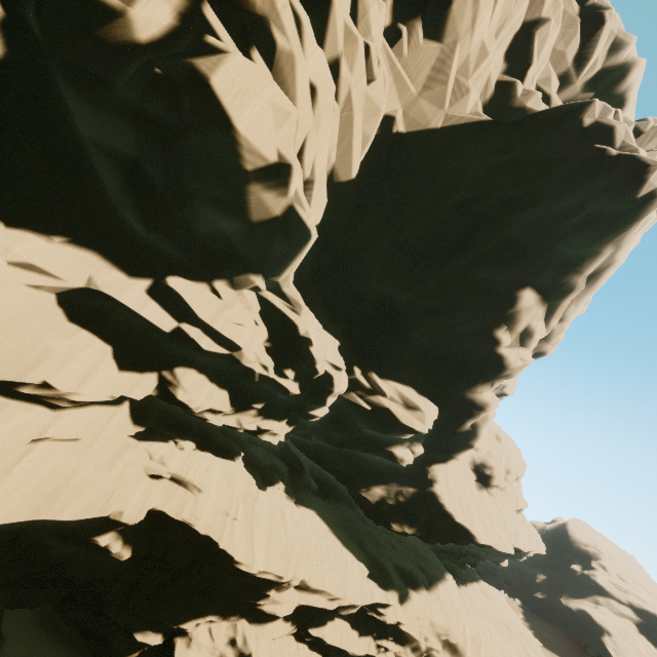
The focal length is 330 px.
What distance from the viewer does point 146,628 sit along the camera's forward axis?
1332 centimetres

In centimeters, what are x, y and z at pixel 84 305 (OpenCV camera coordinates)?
(-695, -66, 936)

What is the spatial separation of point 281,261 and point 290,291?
8.66 ft

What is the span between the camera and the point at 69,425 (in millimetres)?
9164

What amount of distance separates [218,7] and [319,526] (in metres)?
25.5

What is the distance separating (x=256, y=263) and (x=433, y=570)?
28.2 m

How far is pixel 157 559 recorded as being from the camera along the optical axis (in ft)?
42.5

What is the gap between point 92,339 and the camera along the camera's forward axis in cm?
959

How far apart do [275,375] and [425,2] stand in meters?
16.6

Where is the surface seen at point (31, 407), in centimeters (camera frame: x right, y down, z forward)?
(-758, 200, 838)

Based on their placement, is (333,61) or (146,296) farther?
(333,61)

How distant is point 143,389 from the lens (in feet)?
36.8

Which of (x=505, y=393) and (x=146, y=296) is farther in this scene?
(x=505, y=393)

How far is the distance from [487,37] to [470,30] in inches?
65.8

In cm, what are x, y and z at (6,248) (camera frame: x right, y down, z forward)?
(-693, -171, 708)

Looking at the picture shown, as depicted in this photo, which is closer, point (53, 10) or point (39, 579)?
point (53, 10)

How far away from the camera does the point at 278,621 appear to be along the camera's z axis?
1577 cm

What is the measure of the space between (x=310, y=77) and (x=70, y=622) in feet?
70.3

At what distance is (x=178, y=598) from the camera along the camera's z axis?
14.1 meters

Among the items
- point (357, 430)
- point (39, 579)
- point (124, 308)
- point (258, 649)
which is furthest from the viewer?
point (357, 430)

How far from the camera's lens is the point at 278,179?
8.39 meters

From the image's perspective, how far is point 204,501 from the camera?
1296cm

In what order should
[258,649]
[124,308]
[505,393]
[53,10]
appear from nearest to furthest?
[53,10] → [124,308] → [258,649] → [505,393]
